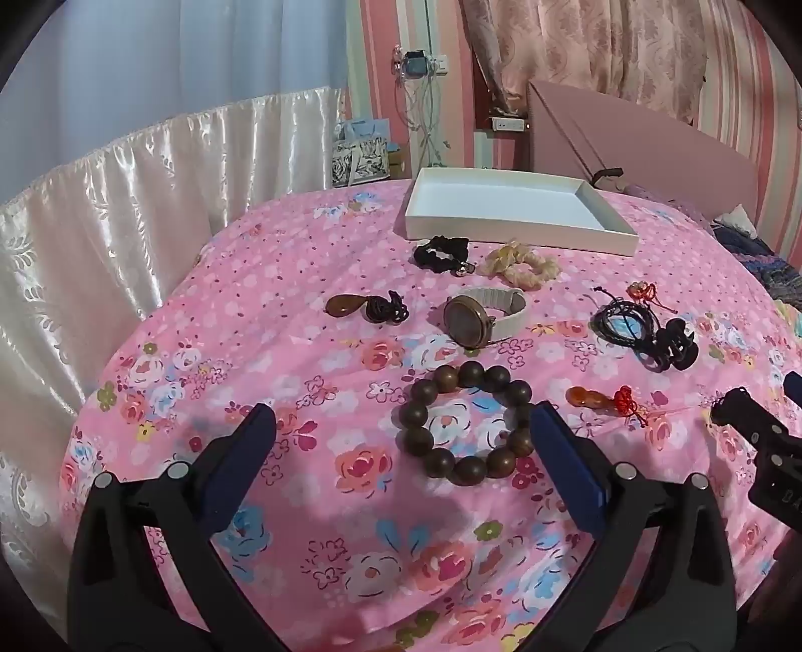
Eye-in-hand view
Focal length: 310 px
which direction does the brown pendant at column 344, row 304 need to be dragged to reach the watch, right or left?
Right
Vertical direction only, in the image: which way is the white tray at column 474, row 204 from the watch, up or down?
Up
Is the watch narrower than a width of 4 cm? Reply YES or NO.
NO
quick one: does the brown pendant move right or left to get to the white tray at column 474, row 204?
Right
